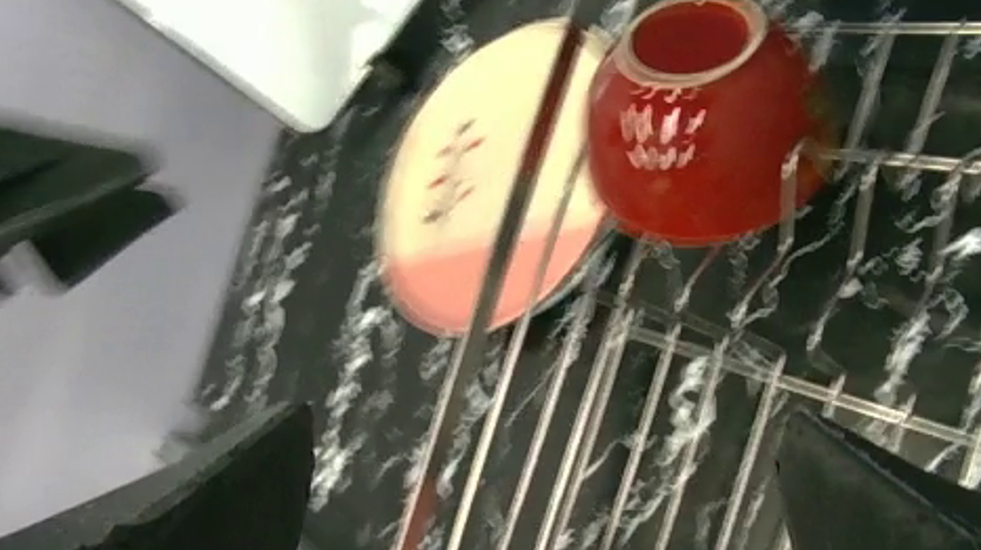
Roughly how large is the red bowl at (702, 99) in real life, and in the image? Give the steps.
Physical size ≈ 10.5 cm
Opposite edges: (670, 0), (733, 238)
Apparent size = sqrt((733 - 670)^2 + (238 - 0)^2) = 246 px
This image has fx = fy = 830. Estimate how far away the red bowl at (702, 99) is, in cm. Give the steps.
Distance = focal length * physical size / apparent size = 830 * 10.5 / 246 = 35.4 cm
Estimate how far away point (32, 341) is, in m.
0.716
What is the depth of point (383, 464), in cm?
58.7
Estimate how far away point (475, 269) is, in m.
0.534
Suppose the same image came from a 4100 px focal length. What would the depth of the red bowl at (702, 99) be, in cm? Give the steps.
Distance = focal length * physical size / apparent size = 4100 * 10.5 / 246 = 175.0 cm
